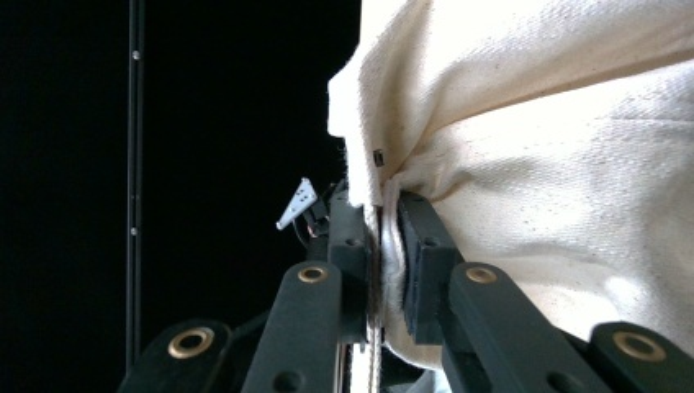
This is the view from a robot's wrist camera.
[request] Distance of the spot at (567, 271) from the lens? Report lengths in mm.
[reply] Approximately 144 mm.
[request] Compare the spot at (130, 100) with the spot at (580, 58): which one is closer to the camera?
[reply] The spot at (580, 58).
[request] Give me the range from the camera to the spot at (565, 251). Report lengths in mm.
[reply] Approximately 140 mm.
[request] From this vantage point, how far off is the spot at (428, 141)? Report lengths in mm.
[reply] Approximately 140 mm.
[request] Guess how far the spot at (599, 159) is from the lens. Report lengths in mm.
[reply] Approximately 122 mm.
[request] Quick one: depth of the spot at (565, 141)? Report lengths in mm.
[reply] Approximately 127 mm.
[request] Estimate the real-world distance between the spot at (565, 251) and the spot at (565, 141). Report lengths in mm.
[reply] Approximately 44 mm.
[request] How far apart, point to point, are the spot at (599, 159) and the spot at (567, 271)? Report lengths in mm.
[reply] Approximately 48 mm.
